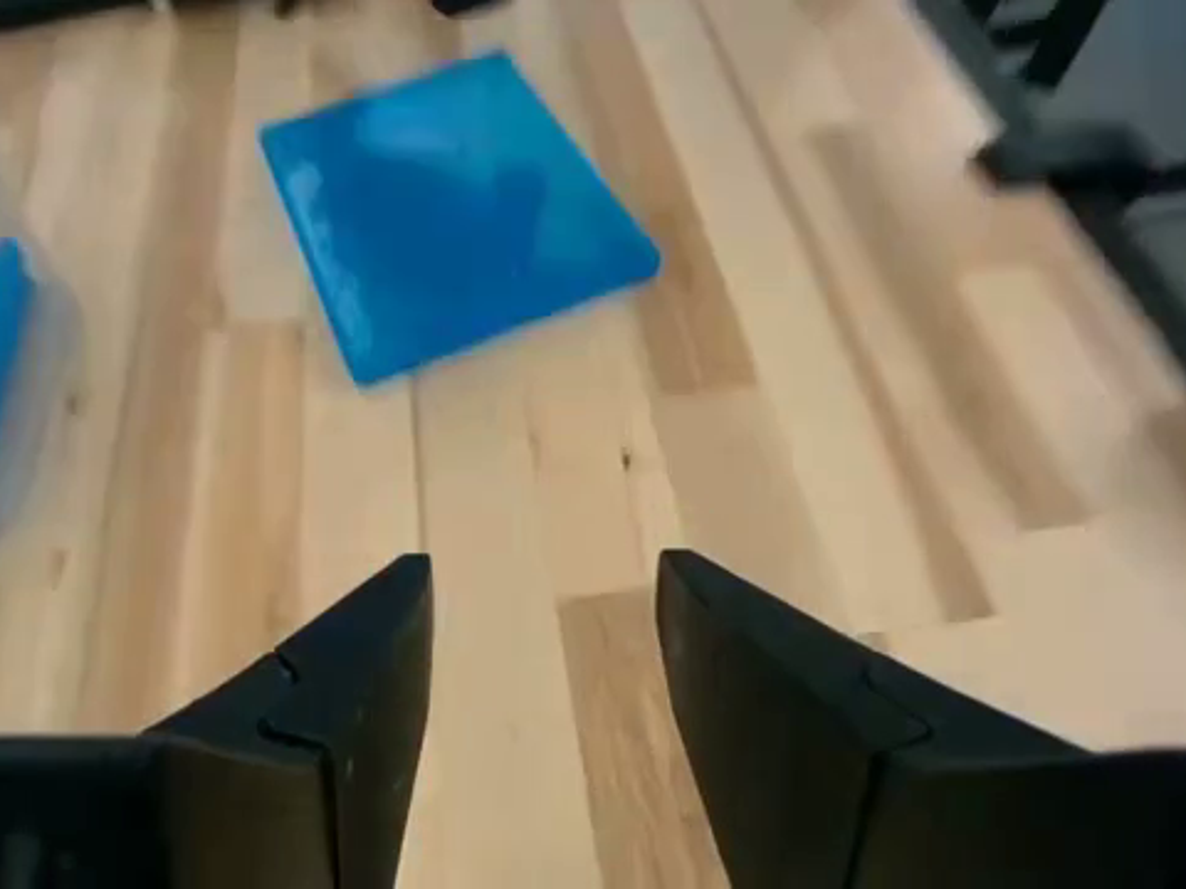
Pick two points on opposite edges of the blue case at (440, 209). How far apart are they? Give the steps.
True size ≈ 14.2 cm
Endpoints: (308, 260), (580, 156)
Size in pixels = √((580 - 308)² + (260 - 156)²) = 291 px
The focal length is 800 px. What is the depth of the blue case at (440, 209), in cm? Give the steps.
Depth = focal length × true size / size in pixels = 800 × 14.2 / 291 = 39.0 cm
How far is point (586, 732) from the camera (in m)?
0.25
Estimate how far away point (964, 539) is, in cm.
26.8
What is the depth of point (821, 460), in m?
0.29
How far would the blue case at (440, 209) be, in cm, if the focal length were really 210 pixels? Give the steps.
Depth = focal length × true size / size in pixels = 210 × 14.2 / 291 = 10.2 cm
